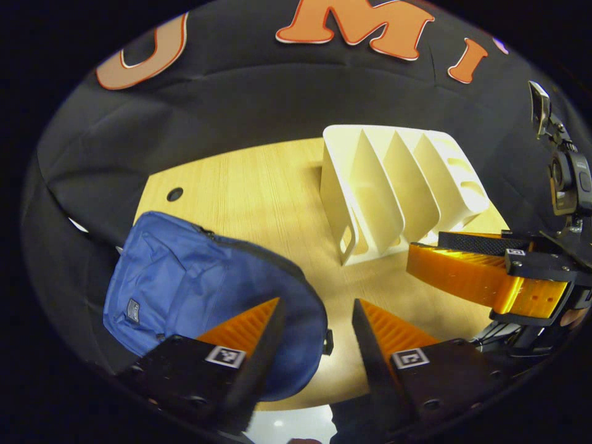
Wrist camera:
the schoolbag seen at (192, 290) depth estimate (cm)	29.3
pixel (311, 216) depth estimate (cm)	46.2
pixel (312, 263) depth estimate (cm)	39.2
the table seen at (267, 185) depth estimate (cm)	52.0
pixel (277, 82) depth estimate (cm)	37.0
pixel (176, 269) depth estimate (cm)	30.5
